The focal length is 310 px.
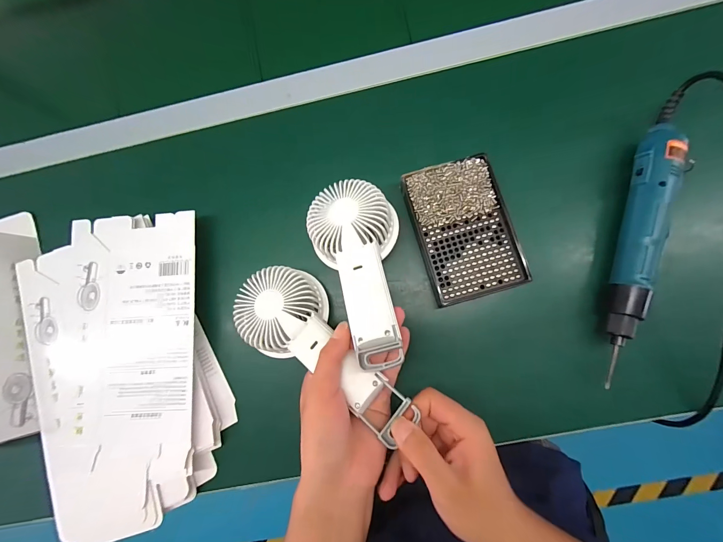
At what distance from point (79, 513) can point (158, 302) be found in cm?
21.3

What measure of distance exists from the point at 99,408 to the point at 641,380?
0.532m

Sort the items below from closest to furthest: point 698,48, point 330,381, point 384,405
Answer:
point 330,381 → point 384,405 → point 698,48

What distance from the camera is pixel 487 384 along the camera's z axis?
33.3 centimetres

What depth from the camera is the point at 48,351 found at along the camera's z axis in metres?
0.325

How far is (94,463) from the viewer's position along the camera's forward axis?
302mm

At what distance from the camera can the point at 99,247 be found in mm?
334

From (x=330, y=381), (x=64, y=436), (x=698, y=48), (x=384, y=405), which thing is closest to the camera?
(x=330, y=381)

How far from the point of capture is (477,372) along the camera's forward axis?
0.338 meters

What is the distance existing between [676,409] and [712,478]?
106.9cm

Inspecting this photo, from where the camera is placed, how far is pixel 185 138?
1.112 ft

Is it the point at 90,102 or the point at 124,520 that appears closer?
the point at 124,520

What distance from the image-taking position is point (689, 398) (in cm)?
29.0

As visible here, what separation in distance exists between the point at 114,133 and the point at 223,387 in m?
0.296

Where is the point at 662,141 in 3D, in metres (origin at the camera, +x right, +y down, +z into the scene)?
(0.277, -0.119, 0.289)

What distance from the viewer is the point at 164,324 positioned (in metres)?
0.314

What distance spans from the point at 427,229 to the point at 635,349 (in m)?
0.240

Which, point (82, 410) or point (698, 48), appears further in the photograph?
point (698, 48)

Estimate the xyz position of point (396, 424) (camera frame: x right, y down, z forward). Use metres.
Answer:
(0.028, 0.122, 0.249)

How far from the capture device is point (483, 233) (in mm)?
315

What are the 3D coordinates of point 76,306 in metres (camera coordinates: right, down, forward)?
(-0.296, 0.037, 0.326)

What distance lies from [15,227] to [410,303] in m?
0.454
